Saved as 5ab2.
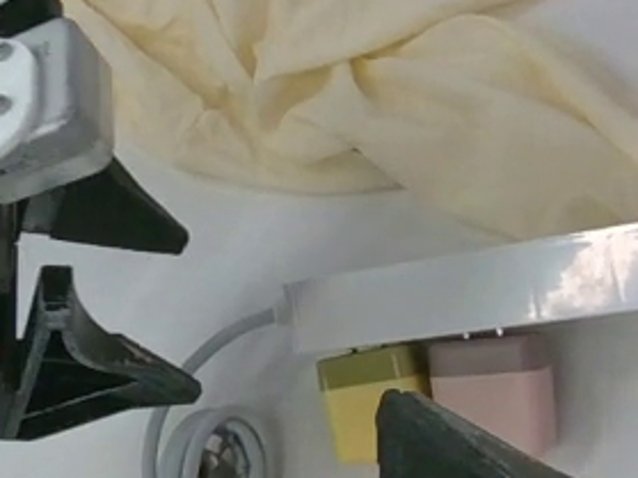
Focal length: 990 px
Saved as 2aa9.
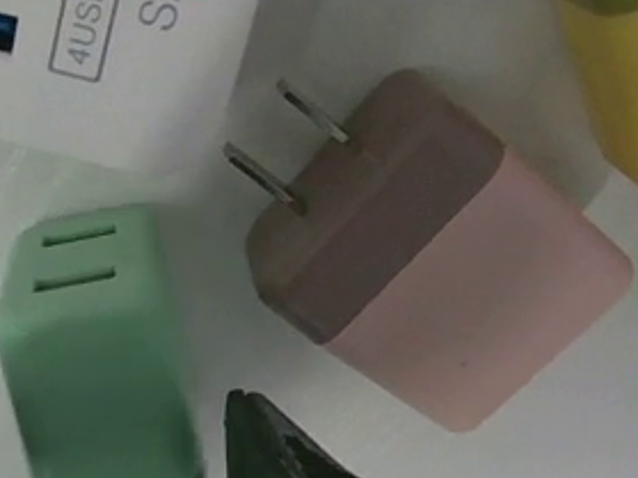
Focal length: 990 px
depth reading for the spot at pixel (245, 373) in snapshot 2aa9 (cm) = 18.7
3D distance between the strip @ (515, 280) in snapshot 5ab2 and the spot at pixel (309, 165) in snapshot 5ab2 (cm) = 15.1
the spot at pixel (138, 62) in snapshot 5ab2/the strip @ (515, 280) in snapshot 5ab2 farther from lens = spot at pixel (138, 62) in snapshot 5ab2
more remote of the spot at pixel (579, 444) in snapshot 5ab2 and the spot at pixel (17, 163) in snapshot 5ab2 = spot at pixel (579, 444) in snapshot 5ab2
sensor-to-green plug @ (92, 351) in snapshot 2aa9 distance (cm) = 13.4
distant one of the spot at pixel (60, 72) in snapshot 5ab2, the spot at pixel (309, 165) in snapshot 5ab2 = spot at pixel (309, 165) in snapshot 5ab2
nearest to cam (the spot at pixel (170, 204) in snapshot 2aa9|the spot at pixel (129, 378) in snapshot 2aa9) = spot at pixel (129, 378) in snapshot 2aa9
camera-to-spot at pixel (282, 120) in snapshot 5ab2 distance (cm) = 50.6
